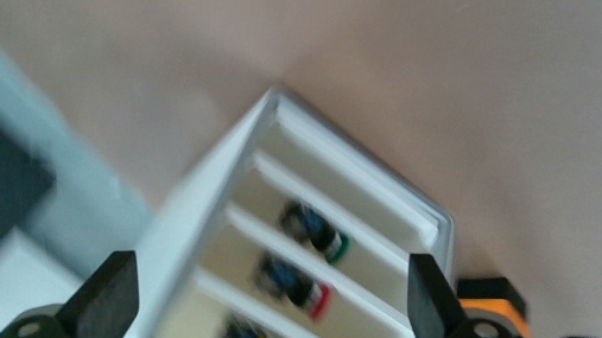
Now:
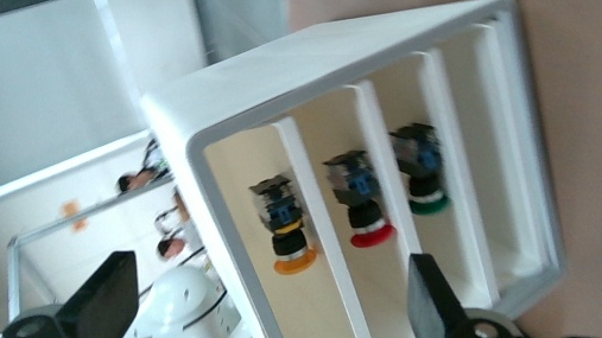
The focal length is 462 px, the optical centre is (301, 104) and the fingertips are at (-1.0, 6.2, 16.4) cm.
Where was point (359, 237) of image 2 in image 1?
[313, 311]
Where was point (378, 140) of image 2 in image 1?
[270, 235]
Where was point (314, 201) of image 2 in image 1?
[261, 312]
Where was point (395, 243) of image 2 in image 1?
[339, 294]
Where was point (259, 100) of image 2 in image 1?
[169, 275]
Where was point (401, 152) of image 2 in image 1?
[291, 230]
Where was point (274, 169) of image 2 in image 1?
[216, 313]
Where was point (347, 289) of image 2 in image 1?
out of view
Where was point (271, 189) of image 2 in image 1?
[228, 330]
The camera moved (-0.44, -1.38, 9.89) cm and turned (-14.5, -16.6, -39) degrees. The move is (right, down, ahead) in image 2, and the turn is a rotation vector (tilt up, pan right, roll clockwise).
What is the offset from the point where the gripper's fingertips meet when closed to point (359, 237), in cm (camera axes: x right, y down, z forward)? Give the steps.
In image 1: (313, 311)
Lens distortion: small
Corrected for the turn = (313, 311) rotated by (14.5, 16.6, 39) degrees = (345, 198)
Shift in y = 198 − 237 = -39 px
Pixels from centre = 198 − 104 = 94 px
Depth = (focal length × move down − pixels from centre × move ahead) ÷ shift = (462 × (-1.38) − 94 × 9.89) ÷ (-39) = (-637.56 − 929.66) ÷ (-39) = -1567.22 ÷ (-39) = 40.2 cm
Right of the camera = (x − centre x) × depth ÷ focal length = (359 − 301) × 40.2 ÷ 462 = 5.0 cm
Down from the camera = (y − centre y) × depth ÷ focal length = (237 − 104) × 40.2 ÷ 462 = 11.6 cm
From the fingertips = (right, down, depth) − fingertips = (5.0, 11.6, 40.2) − (-1.0, 6.2, 16.4) = (6.0, 5.4, 23.8) cm
If I closed now, would that point be between the fingertips? no
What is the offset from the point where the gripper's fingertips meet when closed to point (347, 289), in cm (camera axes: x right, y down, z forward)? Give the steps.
In image 1: out of view, so can't triangulate
Depth ≈ 34.5 cm
Right of the camera = (x − centre x) × depth ÷ focal length = (347 − 301) × 34.5 ÷ 462 = 3.4 cm
Down from the camera = (y − centre y) × depth ÷ focal length = (289 − 104) × 34.5 ÷ 462 = 13.8 cm
From the fingertips = (right, down, depth) − fingertips = (3.4, 13.8, 34.5) − (-1.0, 6.2, 16.4) = (4.4, 7.6, 18.1) cm
If I closed now, would that point be between the fingertips? no
